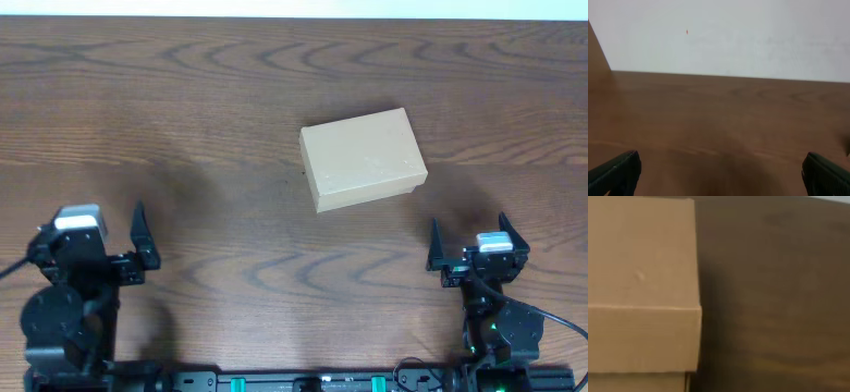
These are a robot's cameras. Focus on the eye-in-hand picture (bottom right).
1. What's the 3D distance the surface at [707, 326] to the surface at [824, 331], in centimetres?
10.2 centimetres
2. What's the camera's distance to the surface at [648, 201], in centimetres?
31.2 centimetres
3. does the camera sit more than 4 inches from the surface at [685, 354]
yes
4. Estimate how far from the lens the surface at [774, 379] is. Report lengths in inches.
12.8 inches
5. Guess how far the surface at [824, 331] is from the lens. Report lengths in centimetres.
37.2 centimetres
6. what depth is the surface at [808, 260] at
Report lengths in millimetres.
461 millimetres
